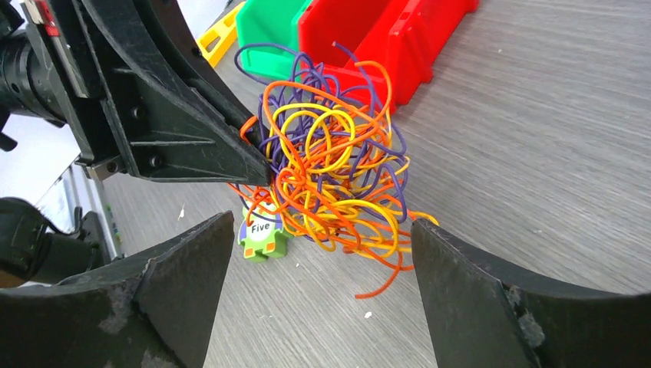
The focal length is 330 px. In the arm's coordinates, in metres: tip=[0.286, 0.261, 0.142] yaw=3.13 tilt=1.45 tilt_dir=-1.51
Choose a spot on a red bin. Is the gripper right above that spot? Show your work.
Red bin: at (394, 32)
Spot straight below the gripper: (404, 287)
Offset right in the image: about 0.038 m (measured parallel to the ground, though from here the point appears left of the landing spot)
Offset up in the image: about 0.170 m
Image right, in the arm's axes = (cos(yaw), sin(yaw)) = (cos(3.13), sin(3.13)) = (-1.000, 0.012)
Image up, in the arm's axes = (-sin(yaw), cos(yaw)) = (-0.012, -1.000)
Move = offset right * image right + offset up * image up = 0.038 * (-1.000, 0.012) + 0.170 * (-0.012, -1.000) = (-0.040, -0.170) m
Target = tip + move = (0.286, 0.261) + (-0.040, -0.170) = (0.246, 0.091) m
Length of the move = sqrt((-0.040)^2 + (-0.170)^2) = 0.175 m
Lined up (within 0.02 m)? 0.175 >= 0.02, so no
